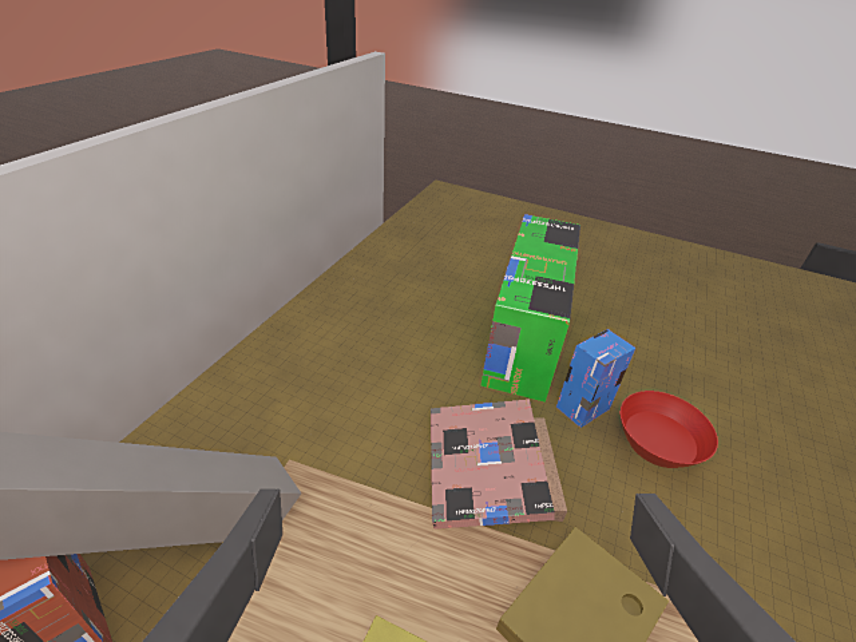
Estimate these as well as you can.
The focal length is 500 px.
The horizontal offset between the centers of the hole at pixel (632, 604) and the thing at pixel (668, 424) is 18.5 centimeters.
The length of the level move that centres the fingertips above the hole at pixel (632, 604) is 16.8 centimeters.
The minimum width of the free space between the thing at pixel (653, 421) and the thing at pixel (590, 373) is 1.1 centimeters.
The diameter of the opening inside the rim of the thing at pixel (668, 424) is 8.8 centimeters.
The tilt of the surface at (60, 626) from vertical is 0°.
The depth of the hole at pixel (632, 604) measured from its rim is 0.5 centimeters.
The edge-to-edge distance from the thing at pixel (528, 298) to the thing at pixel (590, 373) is 1.2 centimeters.
